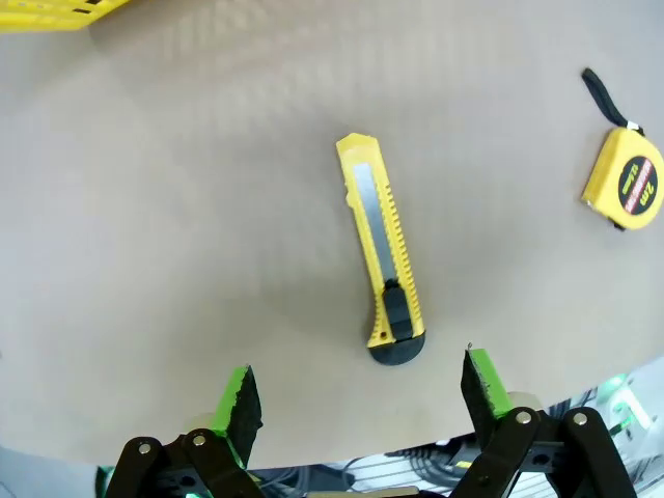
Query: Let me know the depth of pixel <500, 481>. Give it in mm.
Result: Pixel <500, 481> sits about 72 mm away.
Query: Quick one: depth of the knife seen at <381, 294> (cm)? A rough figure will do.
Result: Maybe 22 cm.
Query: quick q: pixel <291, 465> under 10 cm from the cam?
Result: No
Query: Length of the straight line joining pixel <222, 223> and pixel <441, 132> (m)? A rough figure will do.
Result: About 0.14 m.
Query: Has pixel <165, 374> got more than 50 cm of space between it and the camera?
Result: No
